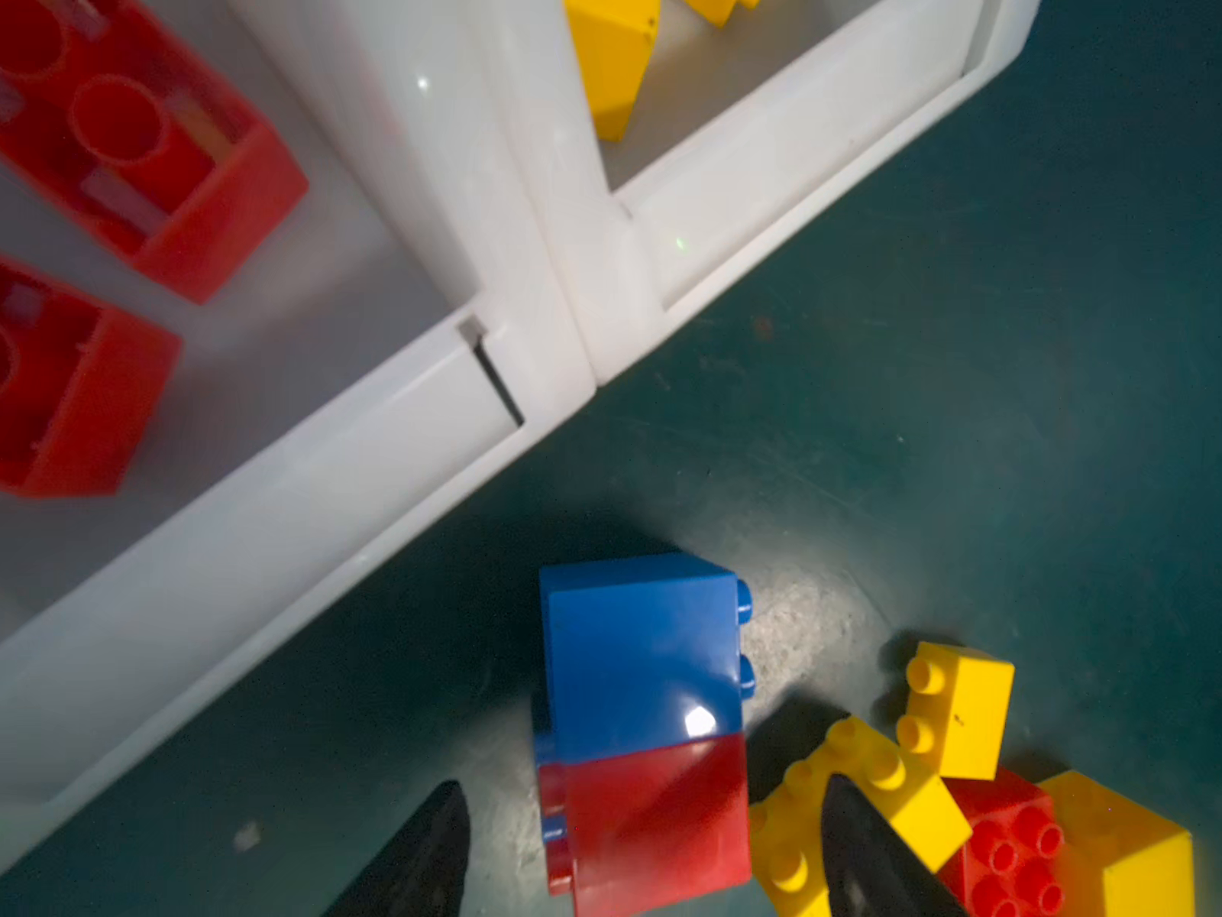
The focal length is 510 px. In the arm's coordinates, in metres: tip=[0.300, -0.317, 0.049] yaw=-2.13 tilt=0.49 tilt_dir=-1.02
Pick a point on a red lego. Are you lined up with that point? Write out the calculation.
Red lego: pixel (649, 848)
Spot straight below the gripper: (629, 756)
Gap right in the picture ~ 0.004 m
Gap up in the picture ~ -0.019 m
Picture right, in the arm's axes = (cos(yaw), sin(yaw)) = (cos(-2.13), sin(-2.13)) = (-0.531, -0.848)
Picture up, in the arm's axes = (-sin(yaw), cos(yaw)) = (0.848, -0.531)
Move = gap right * picture right + gap up * picture up = 0.004 * (-0.531, -0.848) + (-0.019) * (0.848, -0.531) = (-0.018, 0.007) m
Goal = tip + move = (0.300, -0.317) + (-0.018, 0.007) = (0.282, -0.310) m
Distance to move = sqrt((-0.018)**2 + 0.007**2) = 0.019 m
Lined up (within 0.02 m)? 0.019 < 0.02, so yes
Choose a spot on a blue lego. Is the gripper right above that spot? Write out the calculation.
Blue lego: pixel (649, 676)
Spot straight below the gripper: (629, 756)
Gap right in the picture ~ 0.003 m
Gap up in the picture ~ 0.015 m
Picture right, in the arm's axes = (cos(yaw), sin(yaw)) = (cos(-2.13), sin(-2.13)) = (-0.531, -0.848)
Picture up, in the arm's axes = (-sin(yaw), cos(yaw)) = (0.848, -0.531)
Move = gap right * picture right + gap up * picture up = 0.003 * (-0.531, -0.848) + 0.015 * (0.848, -0.531) = (0.011, -0.011) m
Goal = tip + move = (0.300, -0.317) + (0.011, -0.011) = (0.311, -0.328) m
Distance to move = sqrt(0.011**2 + (-0.011)**2) = 0.016 m
Lined up (within 0.02 m)? 0.016 < 0.02, so yes
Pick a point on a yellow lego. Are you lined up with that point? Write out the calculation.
Yellow lego: pixel (950, 730)
Spot straight below the gripper: (629, 756)
Gap right in the picture ~ 0.093 m
Gap up in the picture ~ -0.014 m (measured parallel to the ground, though from here the point appears above the landing spot)
Picture right, in the arm's axes = (cos(yaw), sin(yaw)) = (cos(-2.13), sin(-2.13)) = (-0.531, -0.848)
Picture up, in the arm's axes = (-sin(yaw), cos(yaw)) = (0.848, -0.531)
Move = gap right * picture right + gap up * picture up = 0.093 * (-0.531, -0.848) + (-0.014) * (0.848, -0.531) = (-0.061, -0.071) m
Goal = tip + move = (0.300, -0.317) + (-0.061, -0.071) = (0.239, -0.388) m
Distance to move = sqrt((-0.061)**2 + (-0.071)**2) = 0.094 m
Lined up (within 0.02 m)? 0.094 >= 0.02, so no
